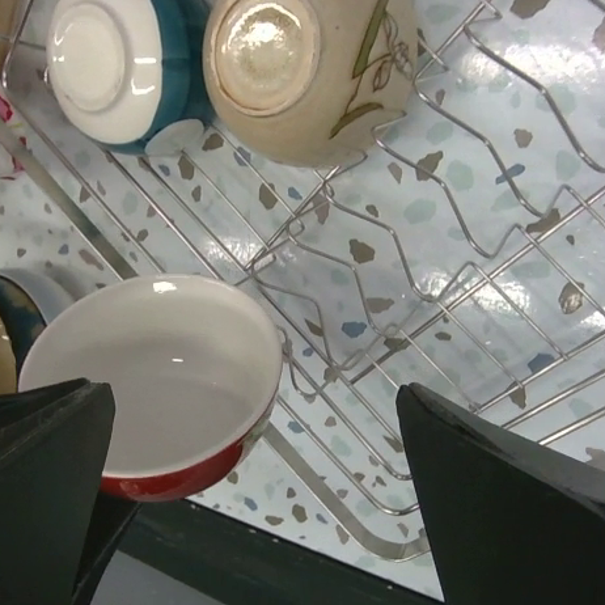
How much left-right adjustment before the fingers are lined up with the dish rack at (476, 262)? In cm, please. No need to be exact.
From here, 14 centimeters to the right.
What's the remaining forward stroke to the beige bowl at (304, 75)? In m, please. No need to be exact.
Around 0.16 meters forward.
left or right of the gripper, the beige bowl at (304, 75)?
Right!
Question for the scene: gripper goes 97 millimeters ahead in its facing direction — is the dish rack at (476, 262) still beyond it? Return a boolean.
true
